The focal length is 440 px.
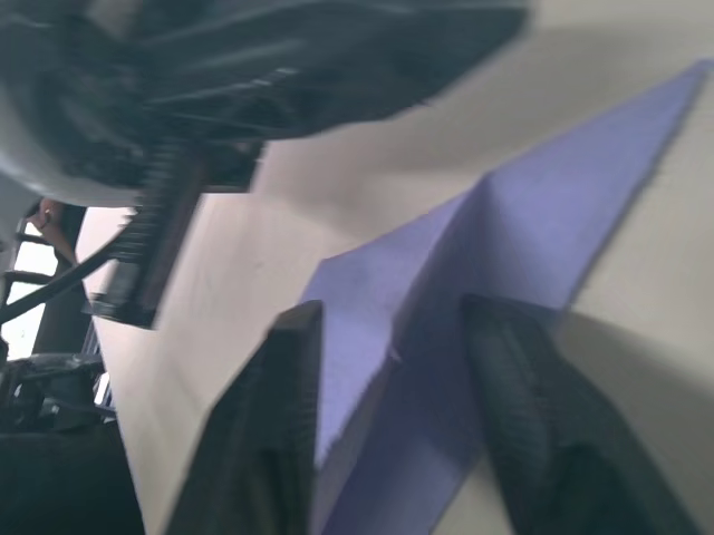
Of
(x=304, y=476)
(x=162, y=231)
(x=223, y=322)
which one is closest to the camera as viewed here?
(x=304, y=476)

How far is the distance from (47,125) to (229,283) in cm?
11.7

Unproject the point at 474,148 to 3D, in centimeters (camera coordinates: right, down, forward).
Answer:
(3.0, -3.0, 11.3)

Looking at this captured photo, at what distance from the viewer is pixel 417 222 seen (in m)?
0.12

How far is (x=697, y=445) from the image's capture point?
0.236 ft

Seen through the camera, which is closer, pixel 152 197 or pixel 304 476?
pixel 304 476

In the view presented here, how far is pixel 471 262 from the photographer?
3.83 inches

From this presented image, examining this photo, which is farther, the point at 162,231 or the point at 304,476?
the point at 162,231

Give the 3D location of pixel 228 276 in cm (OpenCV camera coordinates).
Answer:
(-6.2, 0.6, 21.0)

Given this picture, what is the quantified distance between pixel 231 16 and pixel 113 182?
0.195 ft

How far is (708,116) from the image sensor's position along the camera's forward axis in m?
0.08

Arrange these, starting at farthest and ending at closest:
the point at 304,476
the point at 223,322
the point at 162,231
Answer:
the point at 223,322 → the point at 162,231 → the point at 304,476

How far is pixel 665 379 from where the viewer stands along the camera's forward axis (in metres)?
0.08

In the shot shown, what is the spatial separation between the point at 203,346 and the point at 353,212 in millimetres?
113

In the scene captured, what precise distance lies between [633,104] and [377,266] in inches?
2.81

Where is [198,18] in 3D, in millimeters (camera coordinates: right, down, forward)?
(-27, -42, 74)

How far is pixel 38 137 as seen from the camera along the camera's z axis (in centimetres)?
10.0

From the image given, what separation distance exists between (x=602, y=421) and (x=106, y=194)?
0.12 m

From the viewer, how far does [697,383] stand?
0.07 metres

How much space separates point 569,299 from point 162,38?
0.09 meters

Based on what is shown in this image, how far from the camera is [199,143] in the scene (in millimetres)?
94

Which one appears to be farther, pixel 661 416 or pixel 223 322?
pixel 223 322

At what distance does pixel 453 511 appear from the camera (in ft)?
0.30
